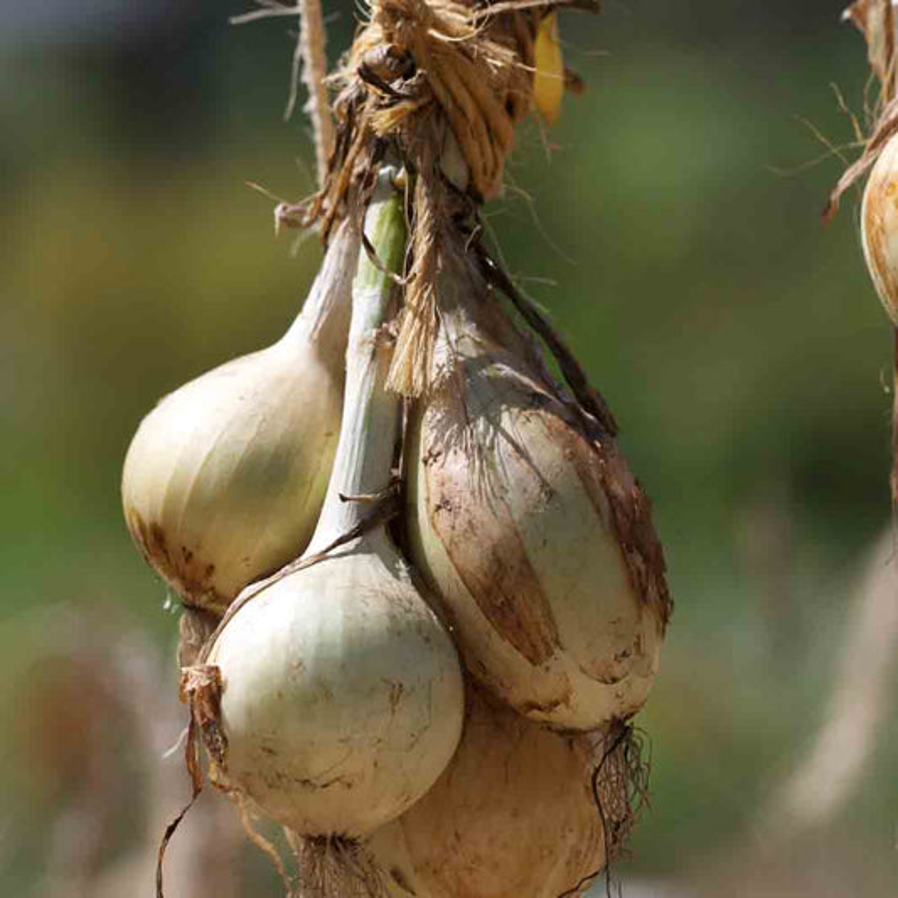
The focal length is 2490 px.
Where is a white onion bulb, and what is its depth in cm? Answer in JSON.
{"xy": [243, 452], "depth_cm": 70.1}
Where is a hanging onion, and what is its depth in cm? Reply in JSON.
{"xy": [346, 630], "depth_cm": 65.2}
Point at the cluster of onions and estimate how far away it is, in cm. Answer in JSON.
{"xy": [406, 578], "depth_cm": 67.8}
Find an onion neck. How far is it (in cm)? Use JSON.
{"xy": [368, 374], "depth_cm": 70.7}
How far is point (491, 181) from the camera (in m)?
0.76
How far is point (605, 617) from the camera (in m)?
0.67
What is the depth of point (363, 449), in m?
0.69
